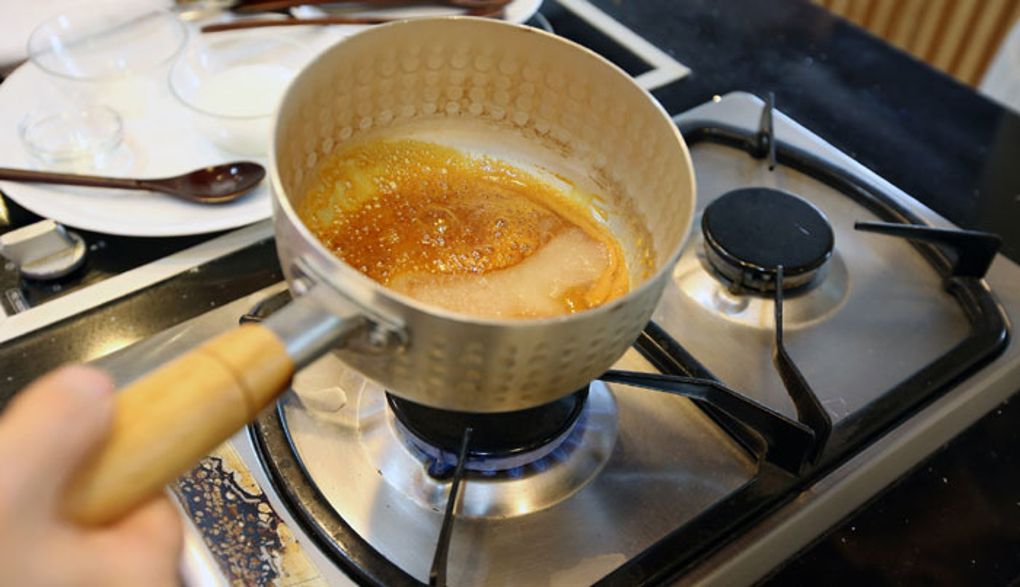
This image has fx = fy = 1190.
Planning a pinch grasp on the small glass dish at (x=236, y=86): how wide is it? Measure in metres. No need to be exact. Answer in JSON. -> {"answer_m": 0.08}
So which is further, the black burner cap at (x=490, y=426) or the small glass dish at (x=236, y=86)? Answer in JSON. -> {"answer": "small glass dish"}
Distance from the black burner cap at (x=490, y=426) to the small glass dish at (x=236, y=86)? Measure in metres. No need to be exact. Answer in JSON. -> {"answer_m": 0.33}
From the image, estimate how long the black burner cap at (x=490, y=426) really is. Measure in metres. No need to be exact. Answer in JSON. -> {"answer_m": 0.08}
